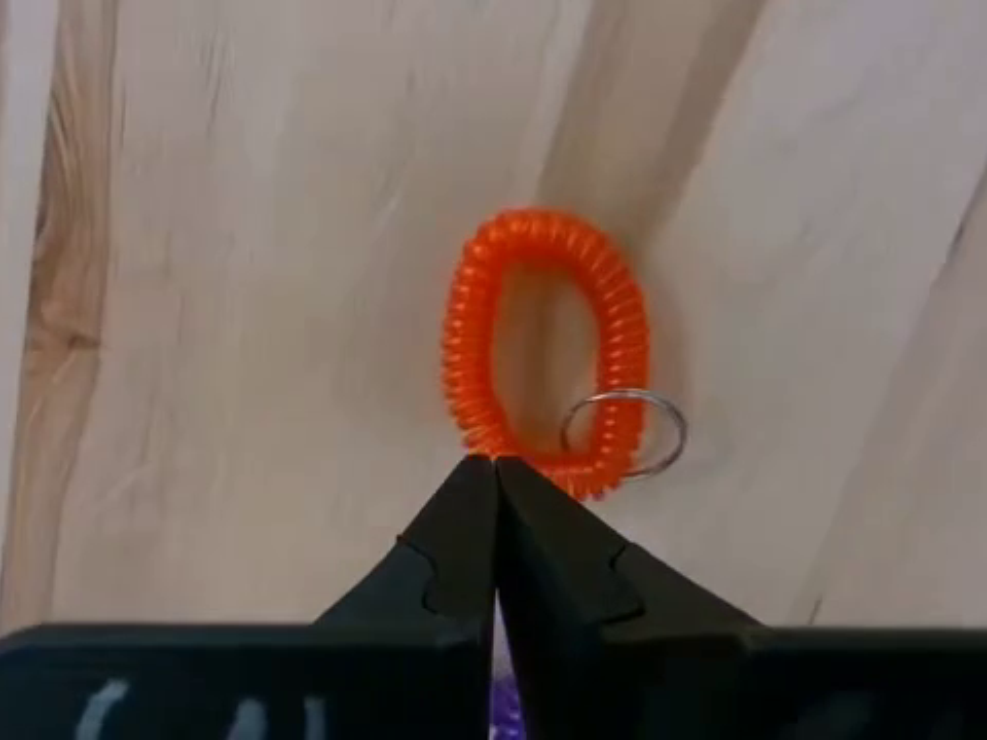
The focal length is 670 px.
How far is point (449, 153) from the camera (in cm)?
13.0
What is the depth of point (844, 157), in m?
0.130
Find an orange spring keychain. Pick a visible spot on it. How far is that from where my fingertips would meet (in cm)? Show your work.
Where the fingertips would meet: at (503, 493), depth ≈ 11.0 cm
Orange spring keychain: at (533, 237), depth ≈ 12.6 cm
Forward = object depth - fingertip depth = 12.6 - 11.0 = 1.6 cm
Right of the fingertips ≈ 0.7 cm
Down from the fingertips ≈ -4.6 cm
Straight-line distance = √(forward² + right² + down²) = √(1.6² + 0.7² + (-4.6)²) = 4.9 cm
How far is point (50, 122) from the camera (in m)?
0.128
